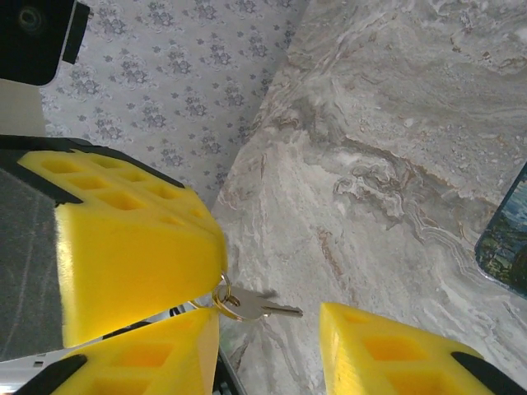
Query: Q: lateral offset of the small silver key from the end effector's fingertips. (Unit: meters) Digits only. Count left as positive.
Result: +0.007
